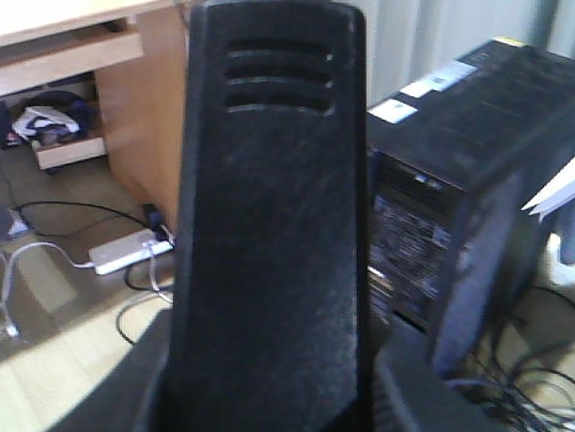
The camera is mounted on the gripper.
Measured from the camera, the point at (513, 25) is 1.45 m away.
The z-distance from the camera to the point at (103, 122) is 1.75 m.
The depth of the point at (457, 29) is 1.59 m.
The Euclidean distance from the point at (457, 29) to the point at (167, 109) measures 0.79 m.
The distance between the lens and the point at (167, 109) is 1.36 m.
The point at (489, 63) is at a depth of 1.22 m.
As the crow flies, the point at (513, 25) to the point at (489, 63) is 0.31 m.
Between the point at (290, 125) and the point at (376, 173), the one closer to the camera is the point at (290, 125).
